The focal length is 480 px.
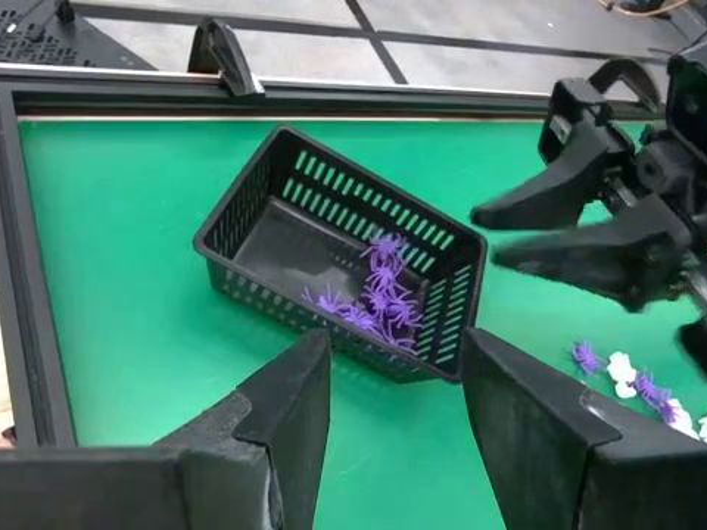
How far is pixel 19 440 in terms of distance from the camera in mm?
184

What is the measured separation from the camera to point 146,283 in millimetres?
255

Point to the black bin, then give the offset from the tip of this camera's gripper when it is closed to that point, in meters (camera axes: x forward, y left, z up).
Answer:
(317,251), offset (0.206, 0.034, 0.030)

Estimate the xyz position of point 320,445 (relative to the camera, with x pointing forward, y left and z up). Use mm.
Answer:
(90, 6, -34)

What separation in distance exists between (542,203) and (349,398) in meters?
0.150

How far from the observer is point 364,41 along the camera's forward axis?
2.087 metres

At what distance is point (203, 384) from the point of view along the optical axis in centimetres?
24.0

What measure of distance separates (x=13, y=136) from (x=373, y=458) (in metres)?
0.256

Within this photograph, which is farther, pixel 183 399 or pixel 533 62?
pixel 533 62

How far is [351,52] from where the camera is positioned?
1.994 m

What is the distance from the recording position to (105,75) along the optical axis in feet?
0.974

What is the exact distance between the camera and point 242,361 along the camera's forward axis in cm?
25.5

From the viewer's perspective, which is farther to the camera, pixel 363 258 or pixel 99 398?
pixel 363 258

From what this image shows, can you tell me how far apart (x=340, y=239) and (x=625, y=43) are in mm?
4333

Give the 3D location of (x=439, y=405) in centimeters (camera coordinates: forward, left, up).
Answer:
(29.4, -5.3, -8.7)

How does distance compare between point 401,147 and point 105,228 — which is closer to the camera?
point 105,228

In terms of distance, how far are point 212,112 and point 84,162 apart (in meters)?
0.096

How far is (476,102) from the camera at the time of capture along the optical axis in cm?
48.9
